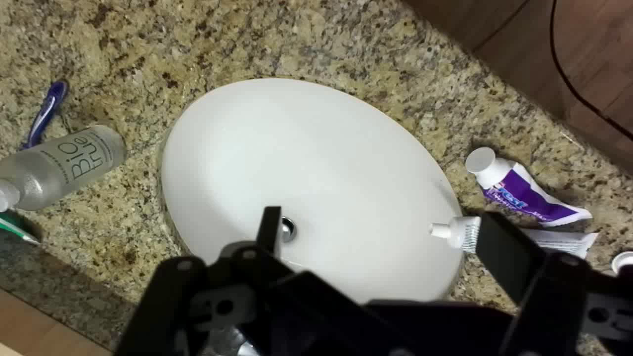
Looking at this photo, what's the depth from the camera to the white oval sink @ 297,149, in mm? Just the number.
429
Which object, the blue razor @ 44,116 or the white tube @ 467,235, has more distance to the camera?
blue razor
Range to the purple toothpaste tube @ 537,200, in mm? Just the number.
379
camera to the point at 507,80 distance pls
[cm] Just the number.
36.9
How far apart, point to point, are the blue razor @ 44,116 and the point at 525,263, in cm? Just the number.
52.2
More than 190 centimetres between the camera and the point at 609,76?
no
